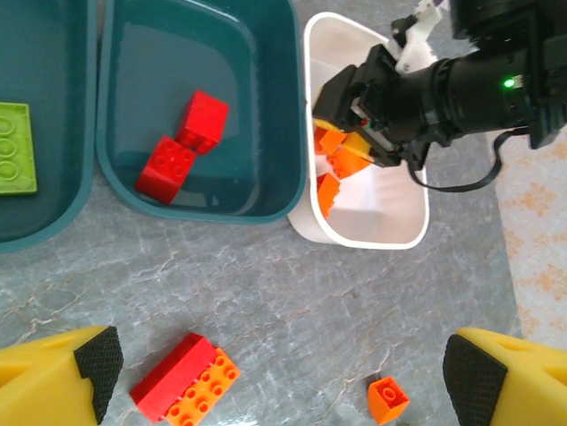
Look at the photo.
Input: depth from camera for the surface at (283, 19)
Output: It's roughly 13.4 inches from the lens.
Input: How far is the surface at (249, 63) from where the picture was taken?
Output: Its depth is about 14.7 inches.
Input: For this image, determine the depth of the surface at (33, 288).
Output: Looks like 9.5 inches.
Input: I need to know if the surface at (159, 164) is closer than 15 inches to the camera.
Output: Yes.
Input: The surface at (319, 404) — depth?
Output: Maybe 13.7 inches.
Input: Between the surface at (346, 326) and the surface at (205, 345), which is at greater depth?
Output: That would be the surface at (346, 326).
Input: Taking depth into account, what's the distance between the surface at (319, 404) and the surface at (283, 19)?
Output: That's roughly 15.0 inches.
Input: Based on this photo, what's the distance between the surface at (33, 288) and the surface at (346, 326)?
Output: ~11.5 inches
